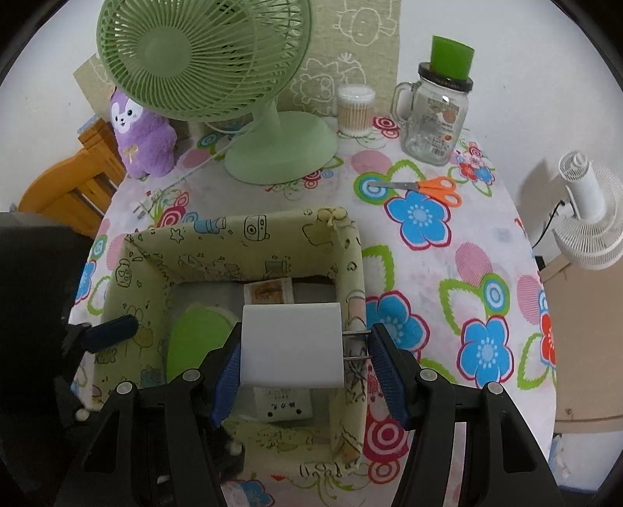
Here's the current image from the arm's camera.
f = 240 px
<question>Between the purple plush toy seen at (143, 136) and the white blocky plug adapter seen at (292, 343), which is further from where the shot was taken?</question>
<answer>The purple plush toy.</answer>
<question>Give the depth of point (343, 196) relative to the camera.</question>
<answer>10.9 inches.</answer>
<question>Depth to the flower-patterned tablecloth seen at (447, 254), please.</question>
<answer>9.1 inches.</answer>
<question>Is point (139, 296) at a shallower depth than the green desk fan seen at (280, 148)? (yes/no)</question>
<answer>Yes.</answer>
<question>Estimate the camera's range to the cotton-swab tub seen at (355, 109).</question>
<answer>11.2 inches.</answer>
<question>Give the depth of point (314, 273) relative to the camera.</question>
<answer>8.0 inches.</answer>
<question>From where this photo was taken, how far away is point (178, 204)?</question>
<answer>12.0 inches.</answer>
